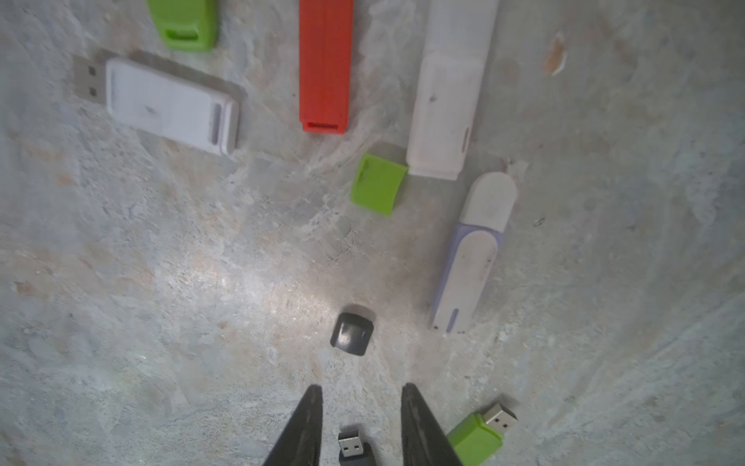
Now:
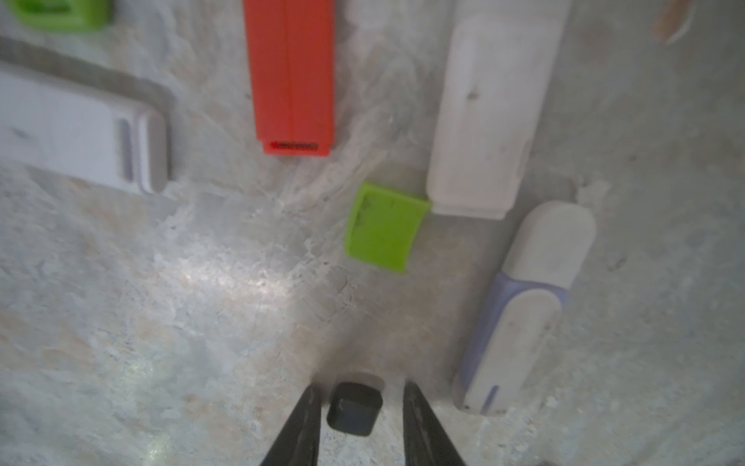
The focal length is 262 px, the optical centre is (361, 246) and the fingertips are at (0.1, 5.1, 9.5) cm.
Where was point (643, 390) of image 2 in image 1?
[571, 327]
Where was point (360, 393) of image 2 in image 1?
[357, 318]
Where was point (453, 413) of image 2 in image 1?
[427, 345]
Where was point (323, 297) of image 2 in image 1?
[333, 240]
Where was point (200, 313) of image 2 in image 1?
[242, 250]
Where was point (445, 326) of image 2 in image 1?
[420, 267]
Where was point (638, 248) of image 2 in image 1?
[552, 210]
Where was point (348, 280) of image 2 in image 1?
[352, 227]
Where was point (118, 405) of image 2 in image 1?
[165, 330]
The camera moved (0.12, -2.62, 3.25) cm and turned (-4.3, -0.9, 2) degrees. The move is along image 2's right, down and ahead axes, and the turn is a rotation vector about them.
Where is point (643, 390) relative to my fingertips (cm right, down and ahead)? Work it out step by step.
Same point in image 1: (571, 327)
Lens distortion: small
Corrected for the turn = (571, 327) rotated by (4.3, 0.9, -2) degrees = (576, 299)
Parallax in y = 299 - 390 = -91 px
Pixels from centre = 299 - 246 = 53 px
Depth = (focal length × move down - pixels from centre × move ahead) / parallax = (262 × (-2.62) - 53 × 3.25) / (-91) = (-686.44 - 172.25) / (-91) = -858.69 / (-91) = 9.4 cm
Right of the camera ≈ 10.2 cm
Down from the camera ≈ 4.8 cm
Offset = (right, down, depth) - fingertips = (10.2, 4.8, 9.4) - (0.1, 5.1, 9.5) = (10.1, -0.3, -0.1) cm
Between the fingers? no
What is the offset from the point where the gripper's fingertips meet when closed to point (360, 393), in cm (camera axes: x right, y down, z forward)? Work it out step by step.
Same point in image 1: (357, 318)
Lens distortion: small
Corrected for the turn = (357, 318) rotated by (4.3, 0.9, -2) degrees = (363, 297)
Parallax in y = 297 - 393 = -96 px
Pixels from centre = 297 - 246 = 51 px
Depth = (focal length × move down - pixels from centre × move ahead) / parallax = (262 × (-2.62) - 51 × 3.25) / (-96) = (-686.44 - 165.75) / (-96) = -852.19 / (-96) = 8.9 cm
Right of the camera ≈ 0.0 cm
Down from the camera ≈ 4.6 cm
Offset = (right, down, depth) - fingertips = (0.0, 4.6, 8.9) - (0.1, 5.1, 9.5) = (-0.1, -0.5, -0.6) cm
Between the fingers? yes
